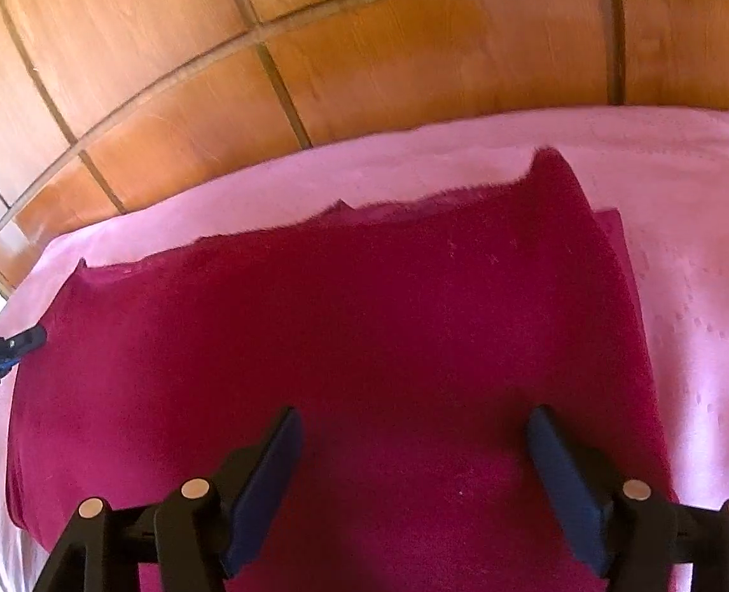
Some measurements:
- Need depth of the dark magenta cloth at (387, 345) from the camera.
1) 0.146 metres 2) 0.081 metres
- 1
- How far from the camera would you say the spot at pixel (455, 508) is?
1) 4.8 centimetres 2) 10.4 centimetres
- 2
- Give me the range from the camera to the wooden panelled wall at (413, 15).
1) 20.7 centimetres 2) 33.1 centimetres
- 2
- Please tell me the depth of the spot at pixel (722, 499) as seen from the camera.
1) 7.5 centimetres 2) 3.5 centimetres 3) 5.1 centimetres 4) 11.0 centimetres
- 1
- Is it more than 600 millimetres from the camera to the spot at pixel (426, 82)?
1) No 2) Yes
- 1
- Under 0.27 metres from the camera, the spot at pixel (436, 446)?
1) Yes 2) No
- 1
